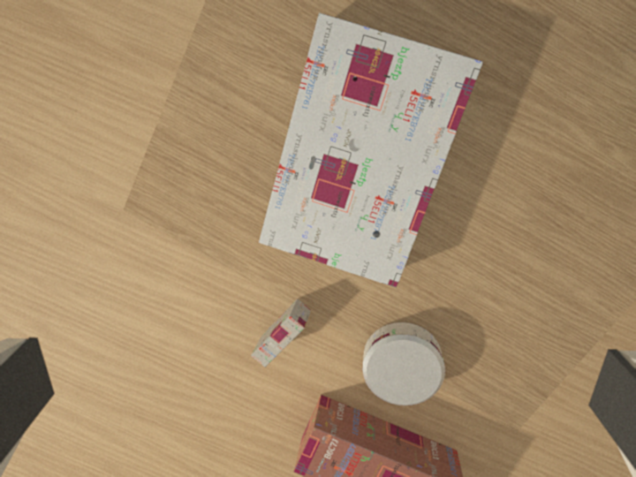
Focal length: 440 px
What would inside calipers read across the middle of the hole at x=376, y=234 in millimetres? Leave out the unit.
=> 7
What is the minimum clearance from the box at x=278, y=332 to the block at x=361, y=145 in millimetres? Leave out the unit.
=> 67
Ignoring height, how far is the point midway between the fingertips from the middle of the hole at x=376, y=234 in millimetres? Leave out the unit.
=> 64
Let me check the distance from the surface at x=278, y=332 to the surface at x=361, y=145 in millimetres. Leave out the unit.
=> 208
